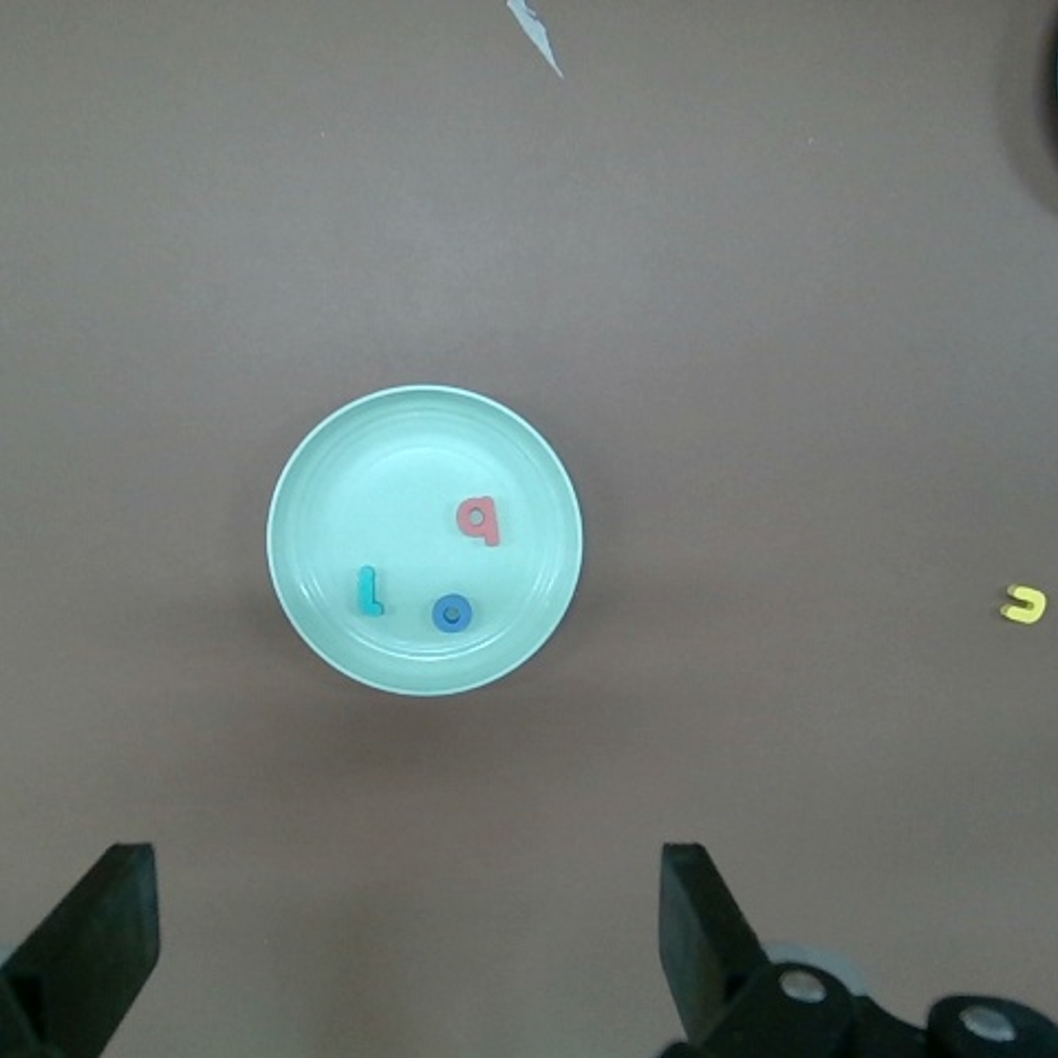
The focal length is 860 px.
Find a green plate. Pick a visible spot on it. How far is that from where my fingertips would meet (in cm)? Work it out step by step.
Where the fingertips would meet: at (411, 861), depth ≈ 16.4 cm
Green plate: at (426, 512), depth ≈ 55.5 cm
Forward = object depth - fingertip depth = 55.5 - 16.4 = 39.1 cm
Right of the fingertips ≈ -1.5 cm
Down from the fingertips ≈ -7.9 cm
Straight-line distance = √(forward² + right² + down²) = √(39.1² + (-1.5)² + (-7.9)²) = 39.9 cm
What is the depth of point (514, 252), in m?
0.535
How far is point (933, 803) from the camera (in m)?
0.599
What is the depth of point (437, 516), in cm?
55.6
